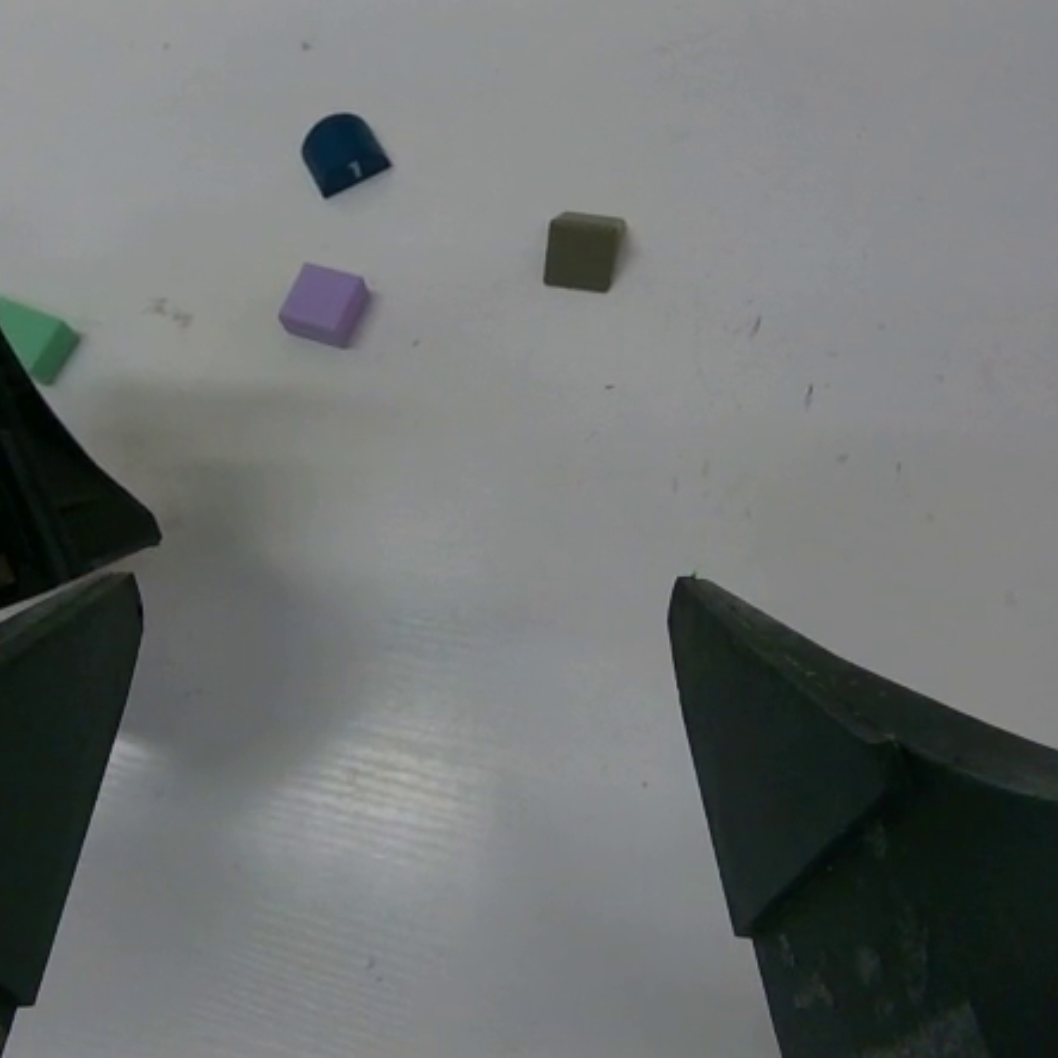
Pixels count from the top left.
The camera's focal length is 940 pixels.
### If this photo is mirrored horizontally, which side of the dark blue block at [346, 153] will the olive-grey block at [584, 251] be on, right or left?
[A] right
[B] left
B

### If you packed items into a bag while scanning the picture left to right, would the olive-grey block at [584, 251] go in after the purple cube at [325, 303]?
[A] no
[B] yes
B

